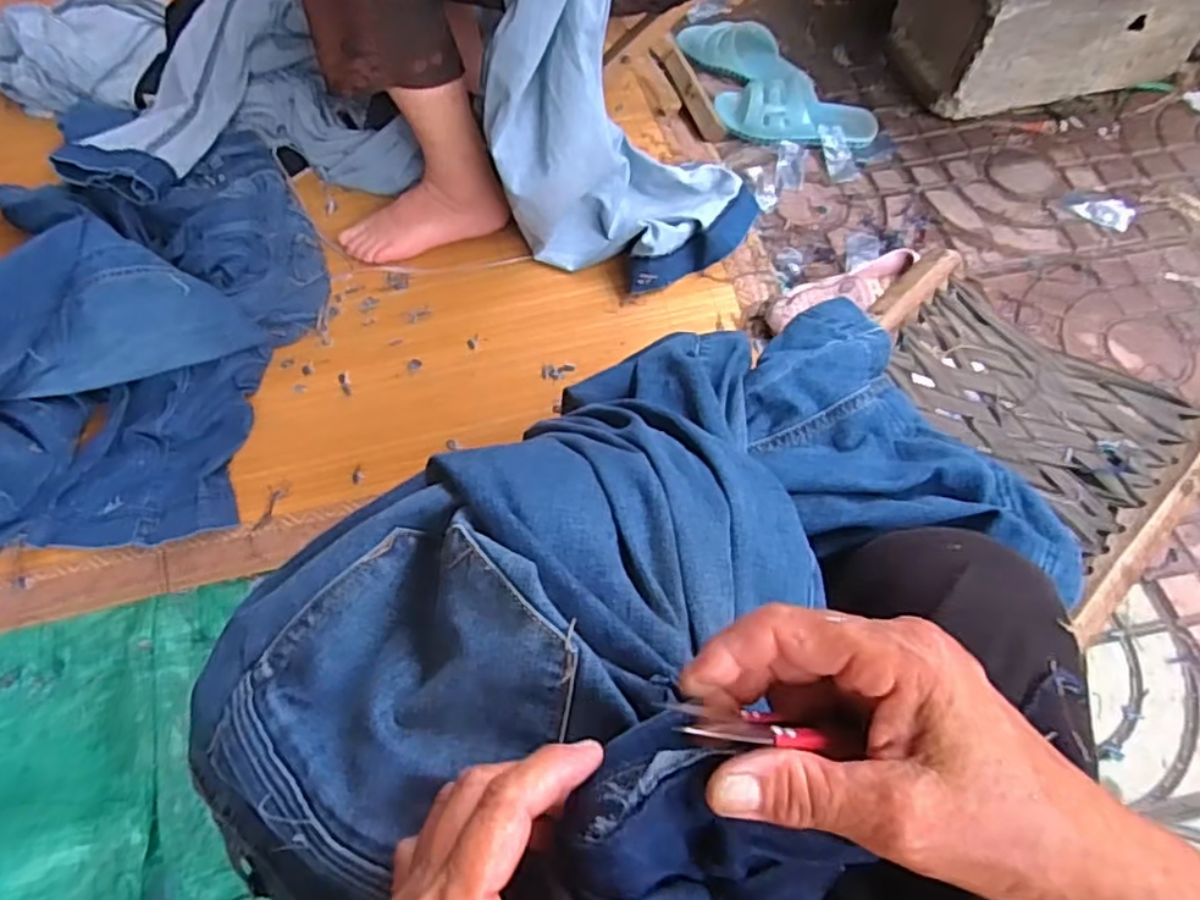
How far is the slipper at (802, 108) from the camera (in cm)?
105.0
